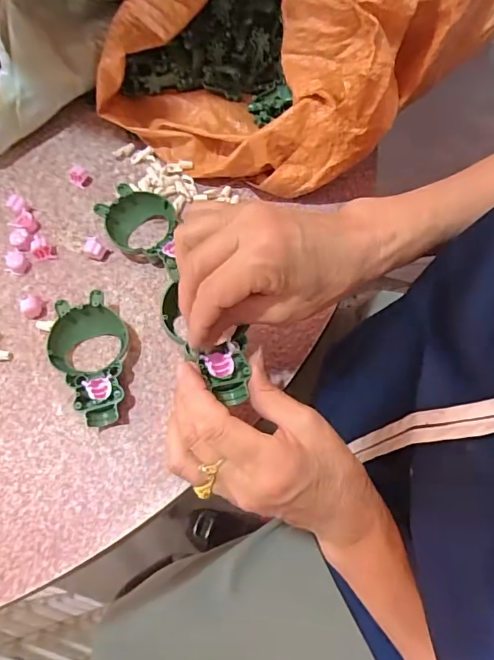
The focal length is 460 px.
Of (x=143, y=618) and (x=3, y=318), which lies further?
(x=143, y=618)

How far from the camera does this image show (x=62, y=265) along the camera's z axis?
0.411 m

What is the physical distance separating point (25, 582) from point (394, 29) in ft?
1.500

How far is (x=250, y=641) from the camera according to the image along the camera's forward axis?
0.456 meters

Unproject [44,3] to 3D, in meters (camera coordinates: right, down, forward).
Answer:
(-0.207, -0.333, 0.468)

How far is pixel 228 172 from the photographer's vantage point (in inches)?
16.48

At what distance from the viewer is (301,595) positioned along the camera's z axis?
0.470 m

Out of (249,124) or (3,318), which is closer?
(3,318)

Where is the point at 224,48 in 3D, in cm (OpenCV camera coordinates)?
(-2.3, -28.5, 46.5)

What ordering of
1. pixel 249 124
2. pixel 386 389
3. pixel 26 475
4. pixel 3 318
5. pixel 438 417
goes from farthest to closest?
pixel 249 124, pixel 3 318, pixel 26 475, pixel 386 389, pixel 438 417

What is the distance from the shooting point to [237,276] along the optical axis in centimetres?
24.5

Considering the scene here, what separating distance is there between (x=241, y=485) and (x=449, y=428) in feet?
0.369

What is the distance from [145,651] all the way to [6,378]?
317mm

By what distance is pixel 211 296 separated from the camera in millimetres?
255

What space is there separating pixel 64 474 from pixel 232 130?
1.075 ft

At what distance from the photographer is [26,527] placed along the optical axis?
320mm

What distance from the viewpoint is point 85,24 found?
1.601ft

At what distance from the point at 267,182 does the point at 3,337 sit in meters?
0.261

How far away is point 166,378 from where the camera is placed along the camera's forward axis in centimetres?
36.1

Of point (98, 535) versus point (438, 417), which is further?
point (98, 535)

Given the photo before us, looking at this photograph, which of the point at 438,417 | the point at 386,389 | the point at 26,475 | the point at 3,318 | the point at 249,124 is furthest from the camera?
the point at 249,124

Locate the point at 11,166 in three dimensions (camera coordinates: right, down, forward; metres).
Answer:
(-0.238, -0.165, 0.464)

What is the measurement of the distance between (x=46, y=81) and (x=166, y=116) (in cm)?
12.0
